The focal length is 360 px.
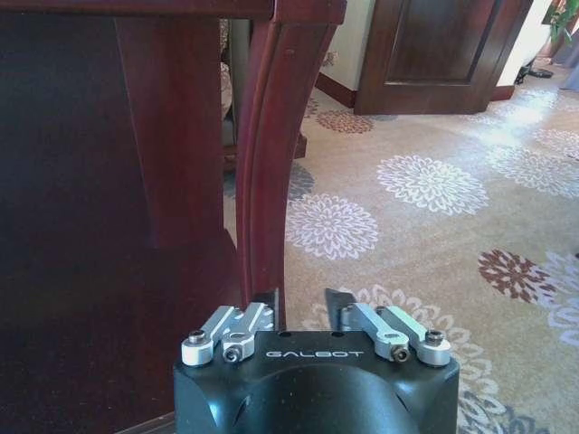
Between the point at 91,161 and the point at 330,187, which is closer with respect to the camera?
the point at 91,161

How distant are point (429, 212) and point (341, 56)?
3.827ft

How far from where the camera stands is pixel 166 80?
25.92 inches

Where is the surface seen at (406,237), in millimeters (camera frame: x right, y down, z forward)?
(387, 58, 1130)

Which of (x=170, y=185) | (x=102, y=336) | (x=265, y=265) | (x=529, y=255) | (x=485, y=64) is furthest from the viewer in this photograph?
(x=485, y=64)

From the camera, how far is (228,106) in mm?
977

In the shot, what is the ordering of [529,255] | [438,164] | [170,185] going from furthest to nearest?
[438,164]
[529,255]
[170,185]

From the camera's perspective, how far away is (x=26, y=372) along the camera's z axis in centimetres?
62.3

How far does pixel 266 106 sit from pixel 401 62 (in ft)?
5.66

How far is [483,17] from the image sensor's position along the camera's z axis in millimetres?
1766

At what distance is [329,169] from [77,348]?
41.40 inches

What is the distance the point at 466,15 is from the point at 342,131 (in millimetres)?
851

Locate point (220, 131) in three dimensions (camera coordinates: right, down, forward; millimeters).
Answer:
(-142, -191, 769)

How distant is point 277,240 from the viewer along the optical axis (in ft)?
1.76

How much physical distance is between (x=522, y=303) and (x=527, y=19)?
1.91 m

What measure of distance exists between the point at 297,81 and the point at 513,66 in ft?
8.27

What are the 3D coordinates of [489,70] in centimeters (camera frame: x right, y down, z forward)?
(114.0, -83.3, 195.6)

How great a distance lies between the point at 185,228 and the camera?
87.4 cm

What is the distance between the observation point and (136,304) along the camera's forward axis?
0.75 m

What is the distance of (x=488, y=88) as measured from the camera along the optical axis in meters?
2.03

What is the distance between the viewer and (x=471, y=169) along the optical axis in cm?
153.9

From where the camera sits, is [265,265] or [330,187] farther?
[330,187]
